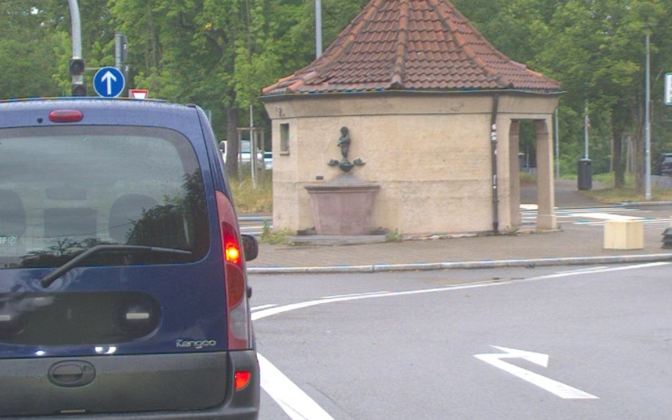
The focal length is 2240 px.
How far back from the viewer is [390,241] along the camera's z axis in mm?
37996

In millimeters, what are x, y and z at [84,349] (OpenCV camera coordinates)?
(-1012, 557, 9045)

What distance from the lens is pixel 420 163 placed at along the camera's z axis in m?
38.5

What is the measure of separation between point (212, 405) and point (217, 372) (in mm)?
168

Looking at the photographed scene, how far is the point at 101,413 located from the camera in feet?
29.9

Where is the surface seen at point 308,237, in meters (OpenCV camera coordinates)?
(-0.48, 0.47, 38.79)

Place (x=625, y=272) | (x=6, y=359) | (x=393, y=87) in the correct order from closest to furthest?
(x=6, y=359) < (x=625, y=272) < (x=393, y=87)

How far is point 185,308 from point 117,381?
0.40 meters

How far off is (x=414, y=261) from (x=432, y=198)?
515cm

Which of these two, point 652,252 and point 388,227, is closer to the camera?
point 652,252

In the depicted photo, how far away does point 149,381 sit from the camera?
911 centimetres

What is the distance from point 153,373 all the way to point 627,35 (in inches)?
2161

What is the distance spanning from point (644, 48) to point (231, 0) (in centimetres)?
1377

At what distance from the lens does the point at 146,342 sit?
355 inches

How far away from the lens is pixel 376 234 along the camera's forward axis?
3847cm

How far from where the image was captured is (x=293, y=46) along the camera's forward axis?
225 feet

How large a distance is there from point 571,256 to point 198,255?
25064 millimetres

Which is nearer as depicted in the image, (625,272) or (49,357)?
(49,357)

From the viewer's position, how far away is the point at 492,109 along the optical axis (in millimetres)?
38760

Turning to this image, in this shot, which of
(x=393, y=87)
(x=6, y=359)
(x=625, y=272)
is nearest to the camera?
(x=6, y=359)

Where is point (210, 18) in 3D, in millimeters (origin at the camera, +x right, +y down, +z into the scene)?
(-4147, -6302, 74409)

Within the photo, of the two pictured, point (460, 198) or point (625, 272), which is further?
point (460, 198)

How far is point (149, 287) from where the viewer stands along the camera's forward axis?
9093mm
